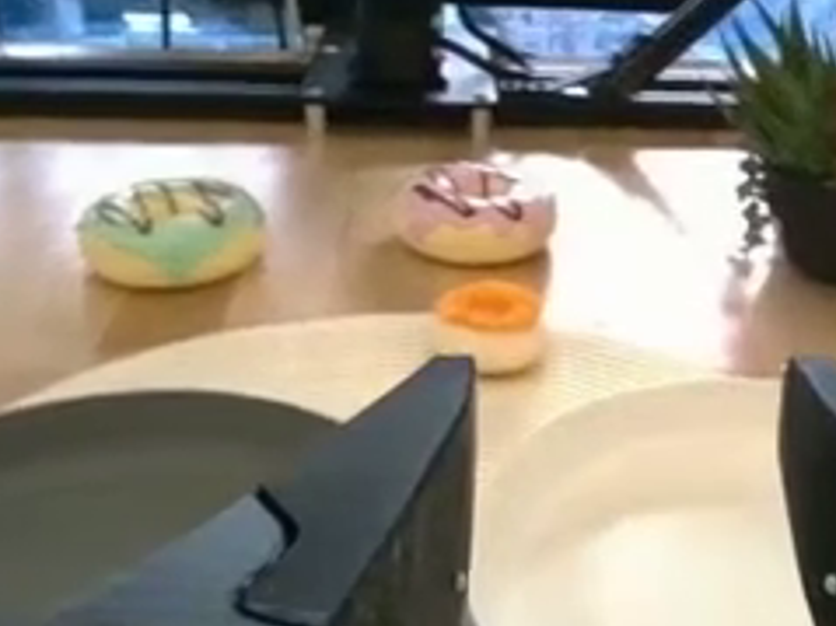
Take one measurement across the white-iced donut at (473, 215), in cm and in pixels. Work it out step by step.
Real size ≈ 7.9 cm
Edges: (397, 213), (554, 213)
Size in the image = 554 - 397 = 157 px
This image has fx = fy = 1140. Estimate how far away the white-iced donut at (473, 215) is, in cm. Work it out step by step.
Depth = focal length * real size / size in the image = 1140 * 7.9 / 157 = 57.4 cm
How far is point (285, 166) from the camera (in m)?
0.678
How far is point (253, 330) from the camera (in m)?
0.484
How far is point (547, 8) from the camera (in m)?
1.059
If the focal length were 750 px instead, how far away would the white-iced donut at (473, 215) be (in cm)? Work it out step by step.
Depth = focal length * real size / size in the image = 750 * 7.9 / 157 = 37.7 cm
